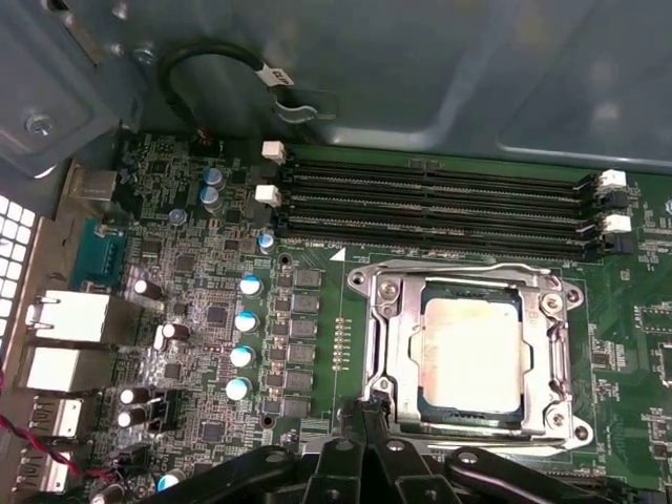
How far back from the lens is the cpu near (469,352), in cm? 16.8 cm.
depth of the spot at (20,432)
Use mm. 121 mm.
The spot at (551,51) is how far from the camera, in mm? 135 mm.
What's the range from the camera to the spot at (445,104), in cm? 16.8 cm.
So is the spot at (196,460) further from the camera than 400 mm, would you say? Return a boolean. False
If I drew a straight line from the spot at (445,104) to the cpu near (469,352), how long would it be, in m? 0.101 m.
